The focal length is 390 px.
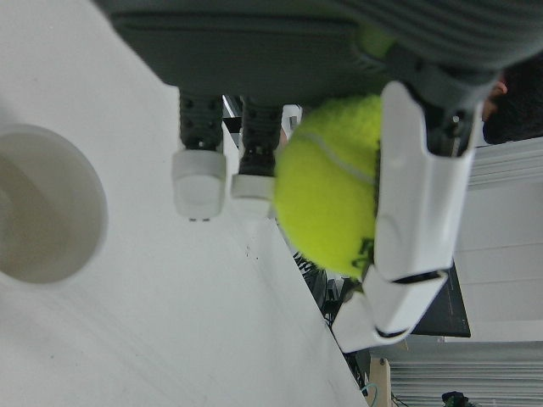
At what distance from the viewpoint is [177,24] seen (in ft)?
0.26

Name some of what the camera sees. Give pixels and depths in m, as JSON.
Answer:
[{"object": "ball", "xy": [331, 192], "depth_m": 0.110}]

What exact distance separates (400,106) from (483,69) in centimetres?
1.6

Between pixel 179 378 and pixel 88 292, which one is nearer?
pixel 88 292

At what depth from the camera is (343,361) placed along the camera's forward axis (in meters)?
1.00

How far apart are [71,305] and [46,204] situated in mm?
128

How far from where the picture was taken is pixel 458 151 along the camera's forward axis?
7.8 centimetres

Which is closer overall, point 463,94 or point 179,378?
point 463,94

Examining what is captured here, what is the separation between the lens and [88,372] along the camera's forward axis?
325mm

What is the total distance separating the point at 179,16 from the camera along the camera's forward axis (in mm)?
79

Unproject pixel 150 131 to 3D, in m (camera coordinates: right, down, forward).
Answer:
(-0.142, -0.082, 0.456)

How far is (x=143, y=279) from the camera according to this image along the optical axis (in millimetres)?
404

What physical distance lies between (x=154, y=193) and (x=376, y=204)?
0.37 meters

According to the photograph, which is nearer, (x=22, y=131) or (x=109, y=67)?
(x=22, y=131)

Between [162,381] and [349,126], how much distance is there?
38.9 centimetres

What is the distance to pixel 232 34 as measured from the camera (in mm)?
82

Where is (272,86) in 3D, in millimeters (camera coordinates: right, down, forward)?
(0, -31, 104)

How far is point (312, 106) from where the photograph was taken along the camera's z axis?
0.383ft
